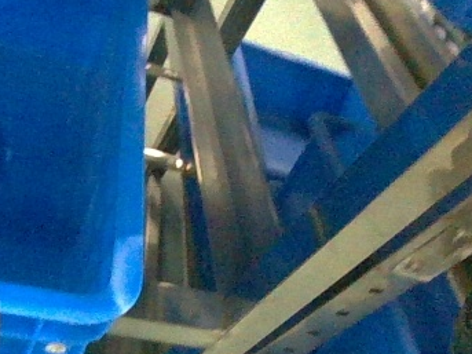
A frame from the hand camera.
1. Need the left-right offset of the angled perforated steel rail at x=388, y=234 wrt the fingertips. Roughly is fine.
Right by 13 centimeters
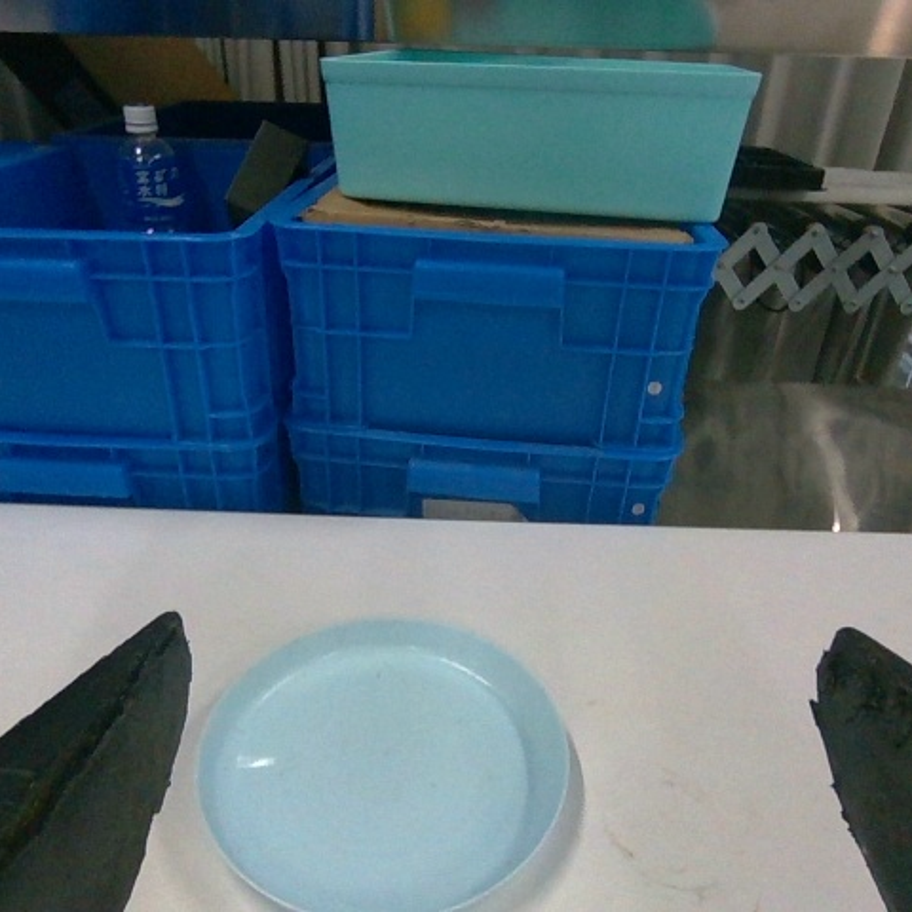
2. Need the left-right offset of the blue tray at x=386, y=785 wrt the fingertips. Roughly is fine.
Left by 3 centimeters
